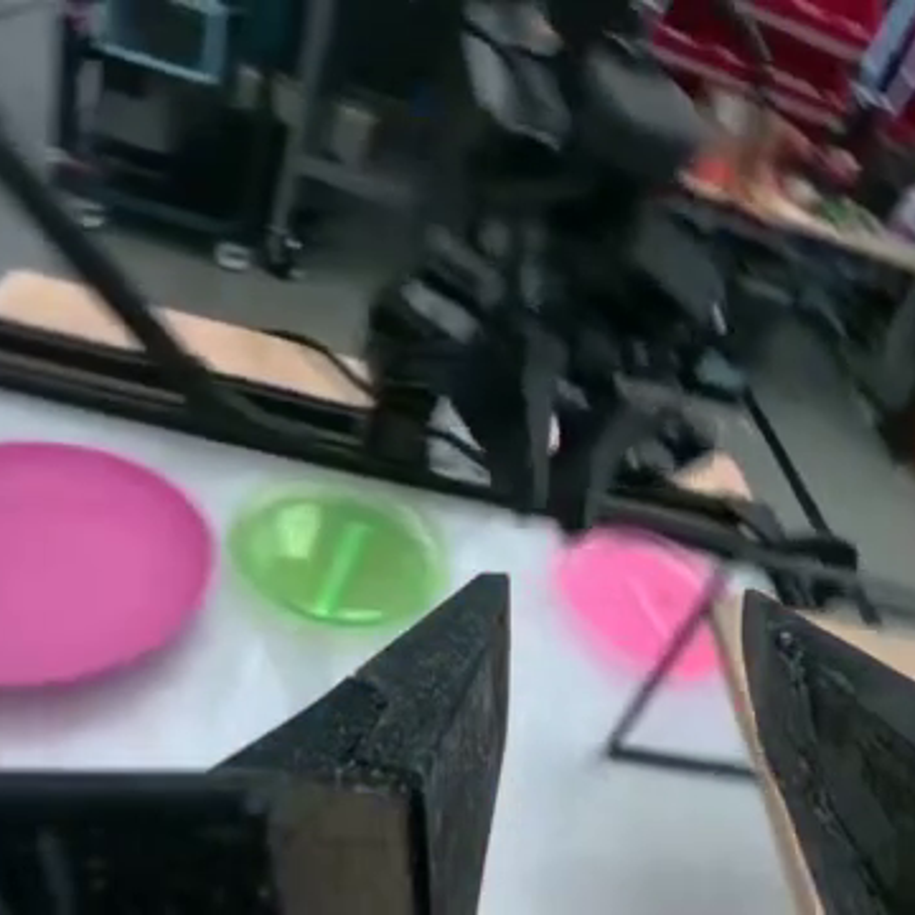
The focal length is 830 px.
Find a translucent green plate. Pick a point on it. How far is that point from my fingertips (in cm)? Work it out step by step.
Where the fingertips would meet: at (615, 601), depth ~ 10.9 cm
Translucent green plate: at (336, 550), depth ~ 58.0 cm
Ahead = object depth - fingertip depth = 58.0 - 10.9 = 47.1 cm
Right of the fingertips ~ -15.0 cm
Down from the fingertips ~ 4.4 cm
Straight-line distance = sqrt(ahead**2 + right**2 + down**2) = sqrt(47.1**2 + (-15.0)**2 + 4.4**2) = 49.6 cm
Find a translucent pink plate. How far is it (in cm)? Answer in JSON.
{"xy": [629, 580], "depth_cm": 66.7}
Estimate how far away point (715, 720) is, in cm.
57.8
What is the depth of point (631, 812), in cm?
49.4
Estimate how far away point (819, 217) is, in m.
2.966
